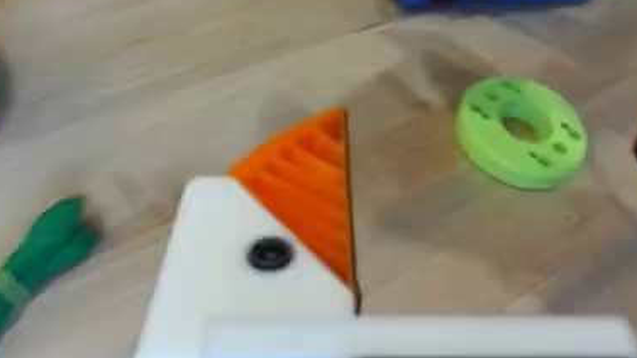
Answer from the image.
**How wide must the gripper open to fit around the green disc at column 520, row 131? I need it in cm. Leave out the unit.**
8.7

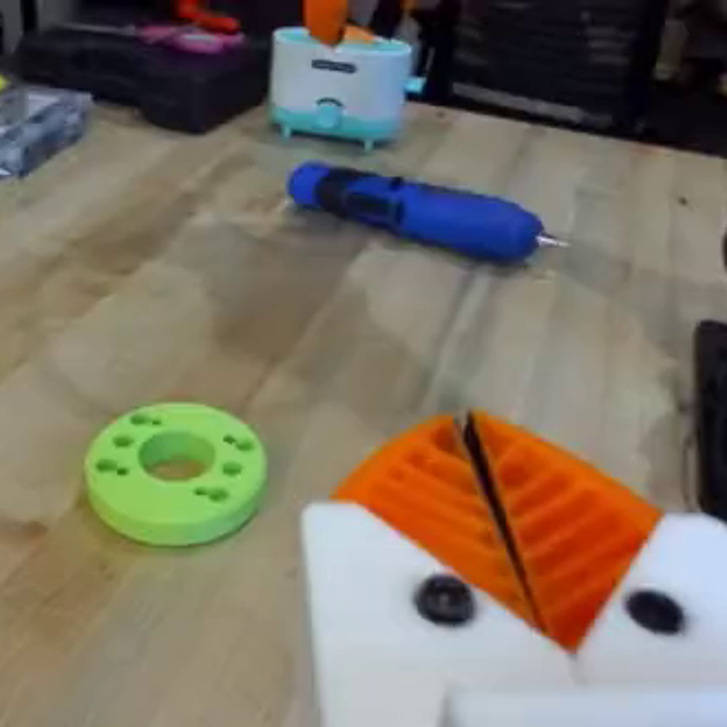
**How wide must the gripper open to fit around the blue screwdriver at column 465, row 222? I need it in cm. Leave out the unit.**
4.0

